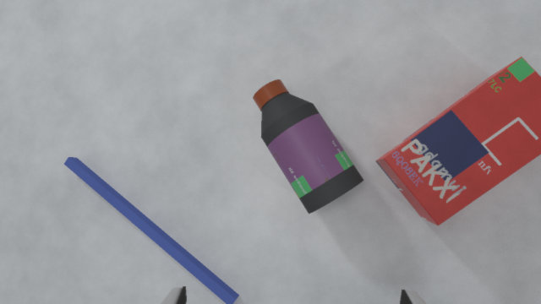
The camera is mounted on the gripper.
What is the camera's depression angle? 79 degrees
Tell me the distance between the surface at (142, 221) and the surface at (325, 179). 18.8cm
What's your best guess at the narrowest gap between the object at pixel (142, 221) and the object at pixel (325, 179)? 10.6cm
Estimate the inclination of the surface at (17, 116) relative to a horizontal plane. 0 degrees
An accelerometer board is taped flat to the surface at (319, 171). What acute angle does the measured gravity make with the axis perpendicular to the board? 2 degrees
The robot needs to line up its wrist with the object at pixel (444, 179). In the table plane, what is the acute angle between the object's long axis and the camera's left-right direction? 37 degrees
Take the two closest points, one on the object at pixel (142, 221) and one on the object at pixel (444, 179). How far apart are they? 17.7cm
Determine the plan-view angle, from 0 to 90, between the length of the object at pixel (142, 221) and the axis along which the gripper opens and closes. 35 degrees
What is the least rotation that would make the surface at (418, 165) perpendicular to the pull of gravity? 0 degrees
